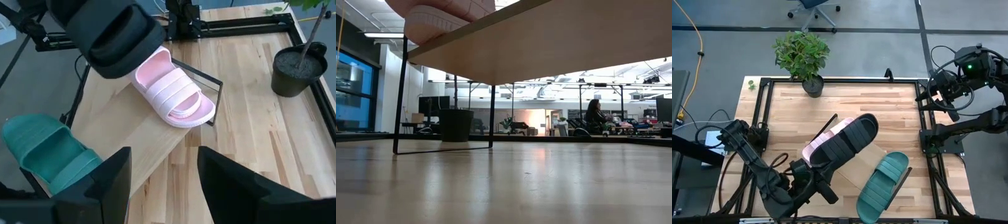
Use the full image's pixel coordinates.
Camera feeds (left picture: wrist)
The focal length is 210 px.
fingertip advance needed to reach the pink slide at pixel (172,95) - 325 mm.
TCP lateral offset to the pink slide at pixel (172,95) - Right 41 mm.
